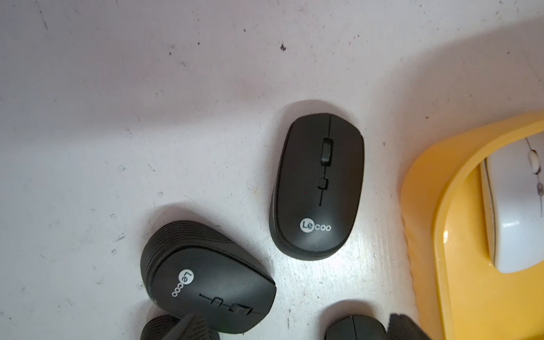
Q: Tell me the distance between pixel (56, 89) and the table located at (82, 75). (Unit: cm)
A: Roughly 1.9 cm.
Q: Tell me the distance between pixel (349, 101) and pixel (484, 243). (Unit: cm)
A: Roughly 16.1 cm.
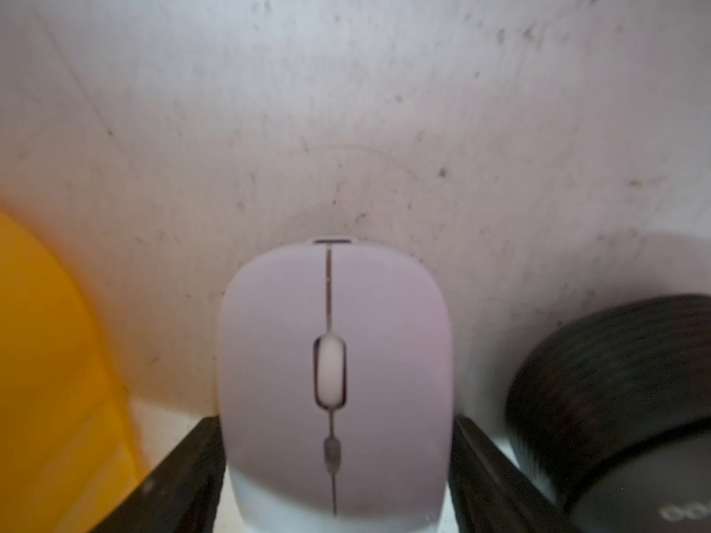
Q: Tell me the distance between pixel (663, 157) and the table located at (344, 115). (Unit: cm)
A: Roughly 7.3 cm.
Q: Tell me the distance between pixel (115, 327) and pixel (310, 402). (Unit: cm)
A: Roughly 6.5 cm.
